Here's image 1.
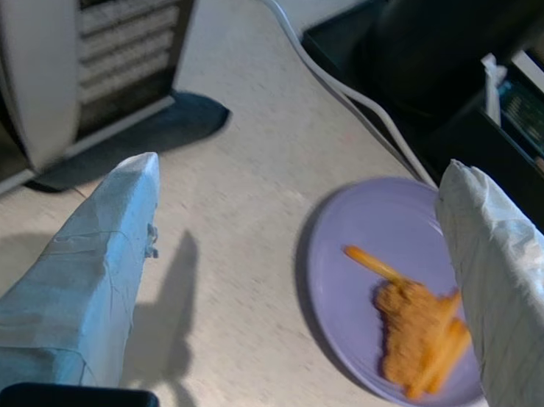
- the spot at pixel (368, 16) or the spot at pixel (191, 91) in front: The spot at pixel (191, 91)
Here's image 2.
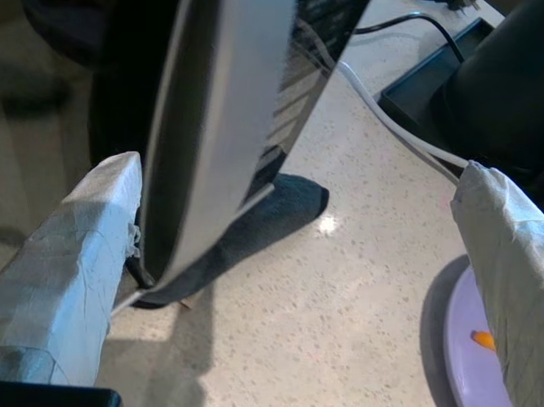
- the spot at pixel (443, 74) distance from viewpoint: 20 inches
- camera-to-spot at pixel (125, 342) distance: 11 inches
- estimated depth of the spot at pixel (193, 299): 12 inches
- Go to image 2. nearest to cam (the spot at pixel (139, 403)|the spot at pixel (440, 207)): The spot at pixel (139, 403)
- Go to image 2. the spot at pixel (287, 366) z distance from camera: 12 inches
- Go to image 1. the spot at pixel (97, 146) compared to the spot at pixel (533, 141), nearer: The spot at pixel (97, 146)
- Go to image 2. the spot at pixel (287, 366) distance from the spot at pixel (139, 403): 4 inches
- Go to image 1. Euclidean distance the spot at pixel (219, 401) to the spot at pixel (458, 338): 8 inches
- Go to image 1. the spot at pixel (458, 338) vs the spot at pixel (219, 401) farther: The spot at pixel (458, 338)
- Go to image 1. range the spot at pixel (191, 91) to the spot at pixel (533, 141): 12 inches
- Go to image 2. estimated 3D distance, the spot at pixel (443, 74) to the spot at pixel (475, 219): 18 inches
